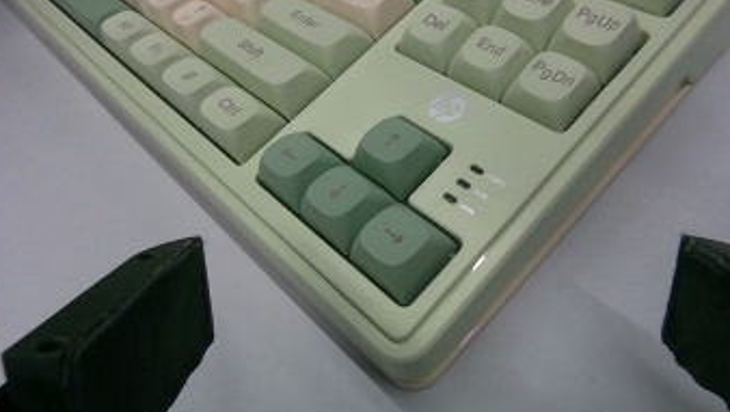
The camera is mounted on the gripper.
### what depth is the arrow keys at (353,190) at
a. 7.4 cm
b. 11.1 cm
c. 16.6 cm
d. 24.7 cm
b

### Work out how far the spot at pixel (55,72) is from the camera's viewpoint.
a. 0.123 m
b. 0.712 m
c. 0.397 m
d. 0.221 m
d

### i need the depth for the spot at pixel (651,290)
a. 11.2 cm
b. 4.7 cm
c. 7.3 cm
a

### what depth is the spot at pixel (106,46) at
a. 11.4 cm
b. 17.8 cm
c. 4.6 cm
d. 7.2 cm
b

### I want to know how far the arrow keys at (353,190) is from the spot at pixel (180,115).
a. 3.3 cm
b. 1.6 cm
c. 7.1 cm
c

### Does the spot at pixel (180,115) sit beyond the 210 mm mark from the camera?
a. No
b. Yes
a

